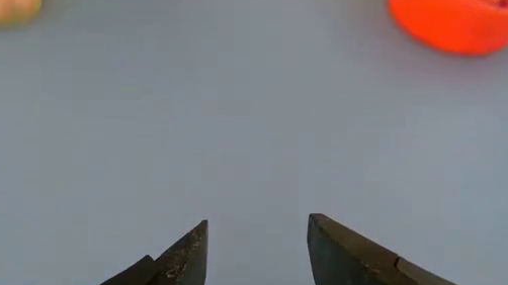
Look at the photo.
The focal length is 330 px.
how should the end effector move to reach the orange bowl @ x=466, y=21, relative to itself
=> right: 5.9 inches, up: 3.0 inches and forward: 5.3 inches
